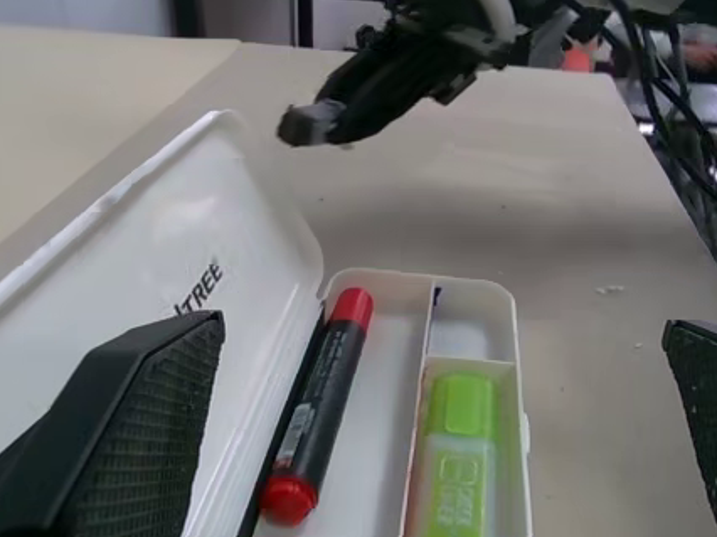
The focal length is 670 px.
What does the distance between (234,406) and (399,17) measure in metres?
0.201

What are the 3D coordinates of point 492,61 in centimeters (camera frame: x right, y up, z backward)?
(6.7, 10.4, -33.4)

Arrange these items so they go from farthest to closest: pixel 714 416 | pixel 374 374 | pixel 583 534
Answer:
1. pixel 374 374
2. pixel 583 534
3. pixel 714 416

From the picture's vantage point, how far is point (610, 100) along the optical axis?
622 millimetres

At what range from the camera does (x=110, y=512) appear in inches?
2.58

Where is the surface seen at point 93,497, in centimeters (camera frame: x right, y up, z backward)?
(-2.5, -2.1, -6.2)

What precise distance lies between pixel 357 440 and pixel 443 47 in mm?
194

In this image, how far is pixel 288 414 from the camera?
0.235m

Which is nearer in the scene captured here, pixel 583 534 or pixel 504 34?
pixel 583 534

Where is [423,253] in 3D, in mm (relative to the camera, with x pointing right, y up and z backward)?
(34, 8, -351)

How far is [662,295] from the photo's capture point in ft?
1.077

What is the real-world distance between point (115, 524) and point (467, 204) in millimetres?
361

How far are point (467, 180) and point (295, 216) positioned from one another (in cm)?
17.2

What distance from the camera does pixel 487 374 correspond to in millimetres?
252

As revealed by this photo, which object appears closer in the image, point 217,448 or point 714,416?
point 714,416

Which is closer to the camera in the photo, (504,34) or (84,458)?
(84,458)

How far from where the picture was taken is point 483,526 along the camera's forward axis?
0.194 meters

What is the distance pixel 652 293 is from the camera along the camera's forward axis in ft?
1.080

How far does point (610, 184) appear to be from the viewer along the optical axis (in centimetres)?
44.9

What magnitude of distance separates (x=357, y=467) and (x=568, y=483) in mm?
74

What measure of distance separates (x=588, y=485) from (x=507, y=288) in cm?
12.0

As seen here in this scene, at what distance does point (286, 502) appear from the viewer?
7.91 inches

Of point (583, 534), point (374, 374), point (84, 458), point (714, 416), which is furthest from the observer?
point (374, 374)
